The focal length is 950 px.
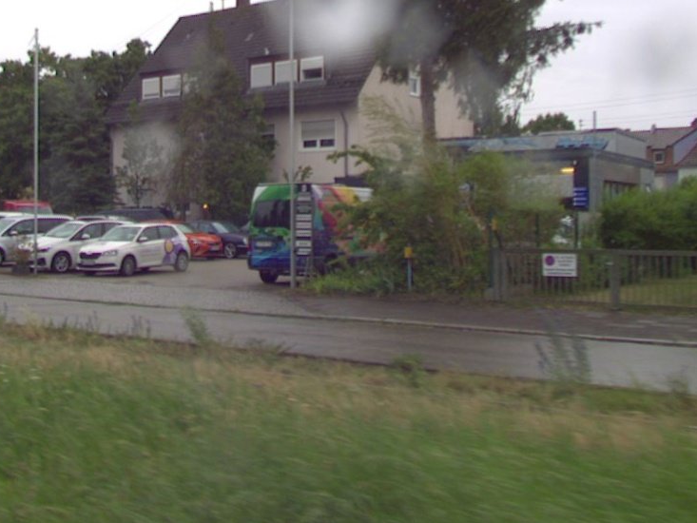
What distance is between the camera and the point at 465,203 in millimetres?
21614

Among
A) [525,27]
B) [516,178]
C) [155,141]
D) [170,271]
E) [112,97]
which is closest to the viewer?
[525,27]

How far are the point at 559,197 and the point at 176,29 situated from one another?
38.3 metres

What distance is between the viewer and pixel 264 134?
45.9m

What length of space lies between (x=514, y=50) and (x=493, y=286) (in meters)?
5.25

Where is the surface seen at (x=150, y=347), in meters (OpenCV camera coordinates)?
(-2.23, 0.95, 10.58)

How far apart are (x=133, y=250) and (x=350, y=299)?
30.3 feet

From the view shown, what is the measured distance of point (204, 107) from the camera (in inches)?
1726

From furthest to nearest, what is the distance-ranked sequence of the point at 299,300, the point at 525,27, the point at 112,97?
the point at 112,97 → the point at 299,300 → the point at 525,27

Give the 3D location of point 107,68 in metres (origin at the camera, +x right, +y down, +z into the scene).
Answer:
(-14.34, -11.18, 54.84)

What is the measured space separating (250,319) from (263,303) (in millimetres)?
3379

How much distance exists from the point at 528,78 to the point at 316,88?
80.1ft

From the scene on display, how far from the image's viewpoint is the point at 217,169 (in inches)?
1713

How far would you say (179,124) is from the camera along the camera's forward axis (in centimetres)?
4867

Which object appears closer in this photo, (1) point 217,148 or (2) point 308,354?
(2) point 308,354

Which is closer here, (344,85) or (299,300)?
(299,300)

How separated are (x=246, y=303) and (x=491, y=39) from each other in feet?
23.3

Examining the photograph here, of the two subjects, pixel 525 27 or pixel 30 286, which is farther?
pixel 30 286

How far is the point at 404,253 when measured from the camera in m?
19.8

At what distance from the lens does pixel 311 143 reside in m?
47.2

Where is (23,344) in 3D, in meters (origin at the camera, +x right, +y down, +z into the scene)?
(-3.59, 0.91, 10.18)

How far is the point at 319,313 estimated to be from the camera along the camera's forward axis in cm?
1752

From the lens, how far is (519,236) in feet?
66.5
